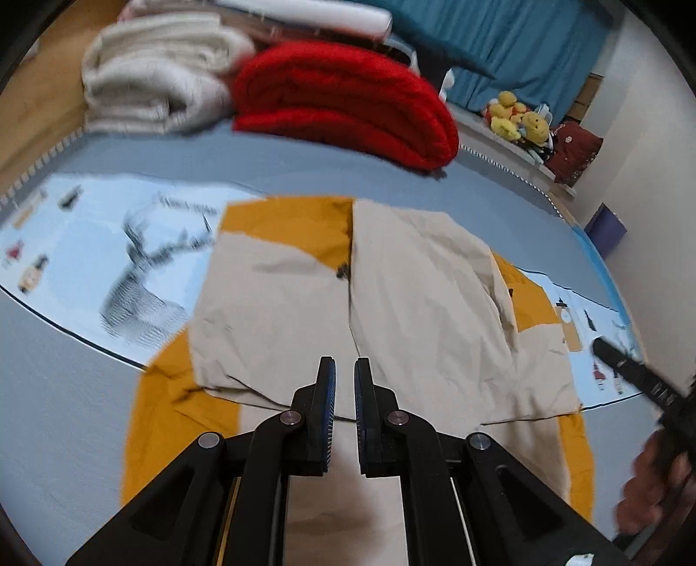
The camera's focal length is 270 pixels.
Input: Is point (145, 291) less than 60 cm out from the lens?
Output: Yes
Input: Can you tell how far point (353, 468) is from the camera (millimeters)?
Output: I'd say 195 mm.
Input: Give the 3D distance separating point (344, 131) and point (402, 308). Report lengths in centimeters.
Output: approx 47.9 cm
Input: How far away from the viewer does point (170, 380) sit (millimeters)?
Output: It's 197 mm away.
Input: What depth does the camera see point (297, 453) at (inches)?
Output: Close to 2.6 in.
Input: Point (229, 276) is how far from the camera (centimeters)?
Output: Roughly 25.6 cm from the viewpoint.
